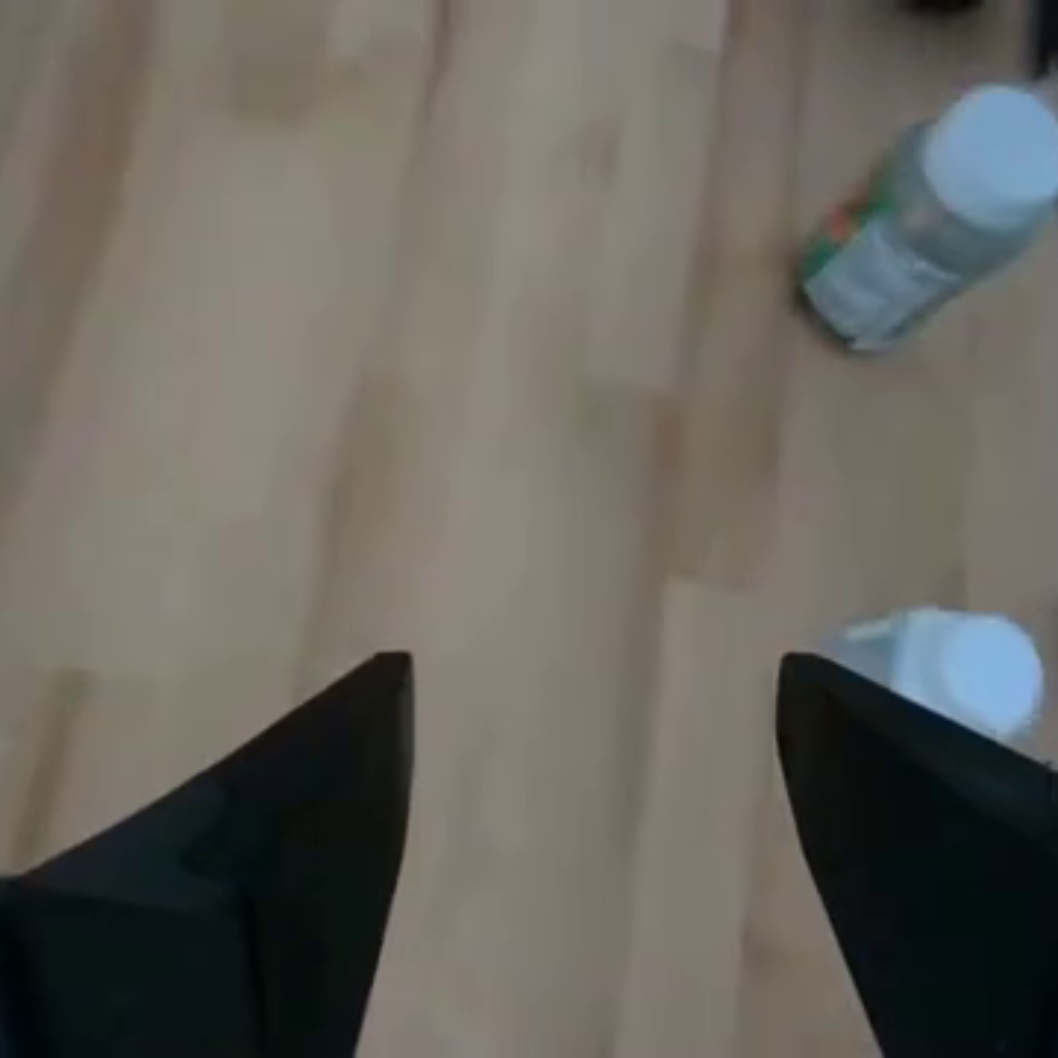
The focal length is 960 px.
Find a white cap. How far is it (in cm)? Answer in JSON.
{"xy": [1000, 148], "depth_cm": 34.0}
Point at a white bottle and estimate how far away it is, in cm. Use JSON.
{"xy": [956, 659], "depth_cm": 32.3}
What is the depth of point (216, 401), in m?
0.38
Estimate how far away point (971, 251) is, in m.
0.36
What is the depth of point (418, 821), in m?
0.35
